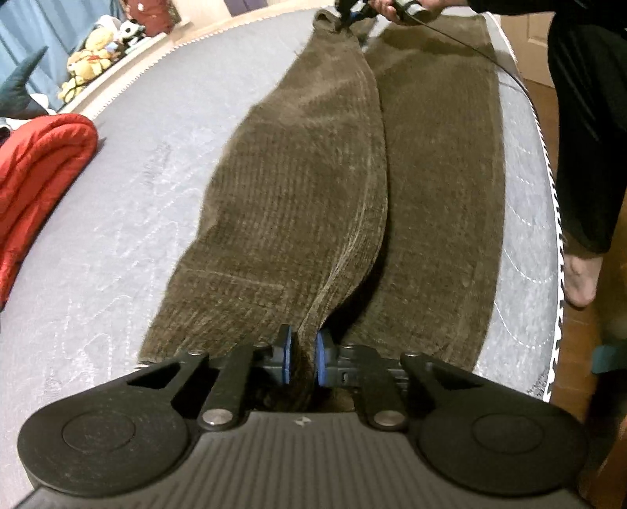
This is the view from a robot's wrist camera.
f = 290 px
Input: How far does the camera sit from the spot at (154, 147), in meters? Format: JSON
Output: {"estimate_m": 0.446}
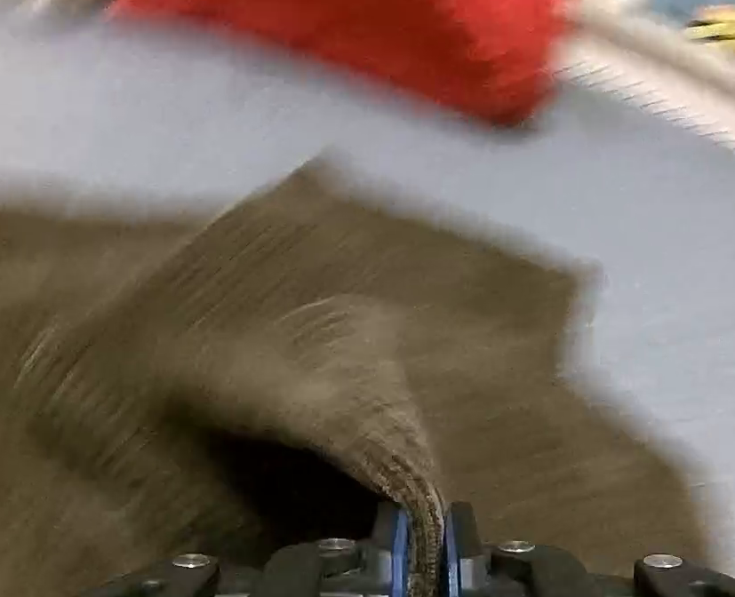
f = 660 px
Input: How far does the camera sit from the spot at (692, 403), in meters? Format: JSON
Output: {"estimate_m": 0.403}
